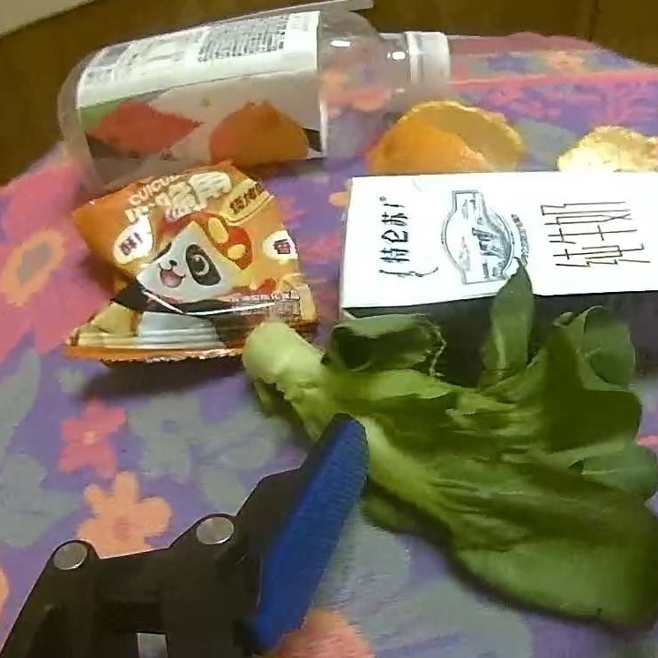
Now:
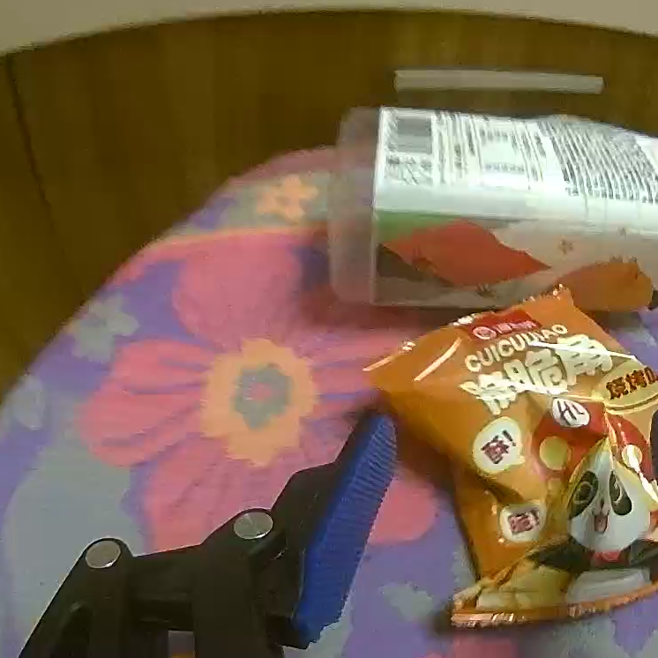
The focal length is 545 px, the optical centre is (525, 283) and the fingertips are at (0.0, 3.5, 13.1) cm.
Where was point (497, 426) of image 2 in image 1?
[130, 229]
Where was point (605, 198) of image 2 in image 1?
[229, 57]
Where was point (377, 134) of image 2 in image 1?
[92, 61]
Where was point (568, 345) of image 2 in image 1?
[199, 177]
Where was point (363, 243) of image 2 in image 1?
[78, 136]
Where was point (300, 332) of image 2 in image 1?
[64, 220]
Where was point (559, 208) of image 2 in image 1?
[192, 73]
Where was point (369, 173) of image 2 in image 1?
[76, 86]
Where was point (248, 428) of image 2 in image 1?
[20, 284]
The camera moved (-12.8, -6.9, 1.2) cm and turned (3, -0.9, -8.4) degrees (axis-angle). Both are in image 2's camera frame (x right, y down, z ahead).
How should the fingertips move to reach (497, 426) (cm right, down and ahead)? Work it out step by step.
Same point in image 1: (130, 229)
Lens distortion: too large to triangulate
Estimated depth ≈ 14.5 cm
Right of the camera = (x − centre x) × depth / focal length = (497 − 525) × 14.5 / 545 = -0.7 cm
Down from the camera = (y − centre y) × depth / focal length = (426 − 283) × 14.5 / 545 = 3.8 cm
From the fingertips = (right, down, depth) − fingertips = (-0.7, 3.8, 14.5) − (0.0, 3.5, 13.1) = (-0.7, 0.3, 1.4) cm
Is that point where the fingertips would close? maybe
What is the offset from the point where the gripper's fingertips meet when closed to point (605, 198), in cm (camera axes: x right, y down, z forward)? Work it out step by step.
Same point in image 1: (229, 57)
Lens distortion: too large to triangulate
Estimated depth ≈ 17.6 cm
Right of the camera = (x − centre x) × depth / focal length = (605 − 525) × 17.6 / 545 = 2.6 cm
Down from the camera = (y − centre y) × depth / focal length = (198 − 283) × 17.6 / 545 = -2.7 cm
From the fingertips = (right, down, depth) − fingertips = (2.6, -2.7, 17.6) − (0.0, 3.5, 13.1) = (2.6, -6.2, 4.5) cm
Is that point where the fingertips would close? no
